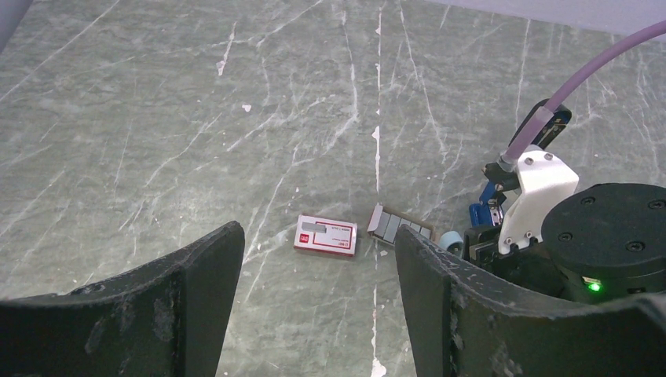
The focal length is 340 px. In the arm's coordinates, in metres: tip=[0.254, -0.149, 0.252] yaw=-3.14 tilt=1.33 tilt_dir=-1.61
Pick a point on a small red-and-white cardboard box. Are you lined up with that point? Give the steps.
Small red-and-white cardboard box: at (324, 235)
Going straight down, the gripper lands at: (290, 300)
Error right in the image ≈ 0.033 m
Error up in the image ≈ 0.071 m
Image right, in the arm's axes = (cos(yaw), sin(yaw)) = (cos(-3.14), sin(-3.14)) = (-1.000, -0.002)
Image up, in the arm's axes = (-sin(yaw), cos(yaw)) = (0.002, -1.000)
Move = error right × image right + error up × image up = 0.033 × (-1.000, -0.002) + 0.071 × (0.002, -1.000) = (-0.033, -0.071) m
Target = tip + move = (0.254, -0.149) + (-0.033, -0.071) = (0.221, -0.220) m
Distance to move = √((-0.033)² + (-0.071)²) = 0.078 m
Lined up (within 0.02 m)? 0.078 ≥ 0.02, so no
